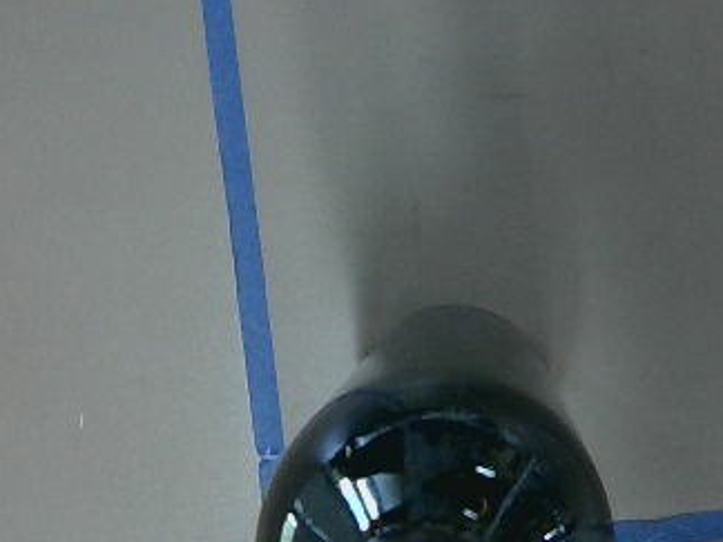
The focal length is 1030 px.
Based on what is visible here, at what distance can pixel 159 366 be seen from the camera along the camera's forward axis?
0.37m

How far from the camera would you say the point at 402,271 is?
1.170 ft

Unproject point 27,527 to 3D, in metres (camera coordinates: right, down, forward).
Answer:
(-0.115, 0.088, 0.377)

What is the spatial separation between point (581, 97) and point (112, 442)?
0.20 m

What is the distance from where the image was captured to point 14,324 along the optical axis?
1.218 feet

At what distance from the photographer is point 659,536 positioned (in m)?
0.36

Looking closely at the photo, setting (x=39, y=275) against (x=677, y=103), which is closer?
(x=677, y=103)

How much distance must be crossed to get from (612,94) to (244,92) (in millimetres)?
126

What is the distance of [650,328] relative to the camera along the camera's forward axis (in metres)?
0.35

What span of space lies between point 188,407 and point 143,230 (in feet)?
0.21

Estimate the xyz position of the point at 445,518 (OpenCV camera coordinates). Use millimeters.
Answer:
(15, 43, 183)

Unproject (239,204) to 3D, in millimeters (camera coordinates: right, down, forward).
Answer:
(-41, -23, 360)

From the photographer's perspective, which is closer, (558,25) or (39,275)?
(558,25)

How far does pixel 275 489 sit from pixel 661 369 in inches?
7.42

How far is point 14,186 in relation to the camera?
36.7 centimetres

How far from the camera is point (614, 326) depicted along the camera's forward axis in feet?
1.15

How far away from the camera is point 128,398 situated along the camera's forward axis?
37.0 cm

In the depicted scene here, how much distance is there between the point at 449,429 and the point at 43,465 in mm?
222

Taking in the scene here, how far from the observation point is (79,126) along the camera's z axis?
0.36 metres
